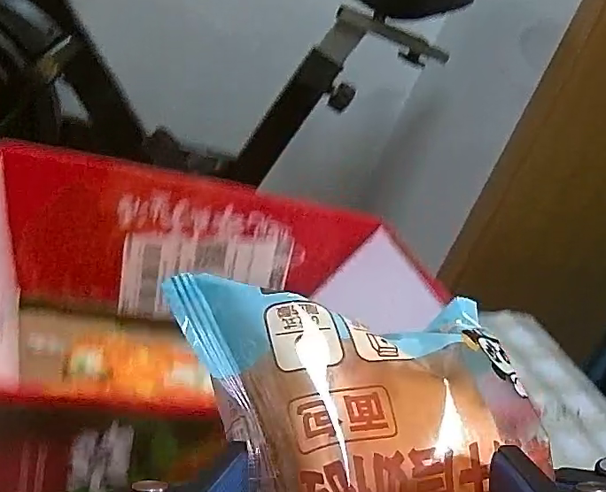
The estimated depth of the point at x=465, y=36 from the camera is 1236 millimetres.
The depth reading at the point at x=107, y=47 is 1299 millimetres.
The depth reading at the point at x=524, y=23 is 1035 millimetres.
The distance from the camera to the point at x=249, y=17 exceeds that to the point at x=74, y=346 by 906 millimetres.
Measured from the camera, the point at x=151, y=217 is 459 millimetres away.
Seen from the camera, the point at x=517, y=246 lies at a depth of 904 millimetres.
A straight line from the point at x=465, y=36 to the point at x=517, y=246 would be 532 millimetres long.
